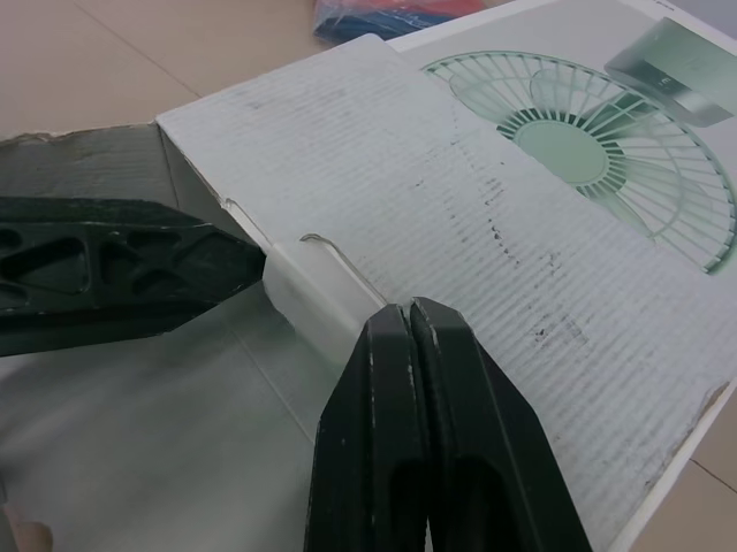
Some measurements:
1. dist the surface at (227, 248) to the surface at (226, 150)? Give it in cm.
2.9 centimeters.
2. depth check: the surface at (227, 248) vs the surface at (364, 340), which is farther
The surface at (227, 248).
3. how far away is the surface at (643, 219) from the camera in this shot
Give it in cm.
13.2 centimeters.
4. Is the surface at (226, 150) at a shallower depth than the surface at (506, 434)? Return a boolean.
False
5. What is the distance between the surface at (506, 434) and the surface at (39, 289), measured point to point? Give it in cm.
8.9 centimeters.
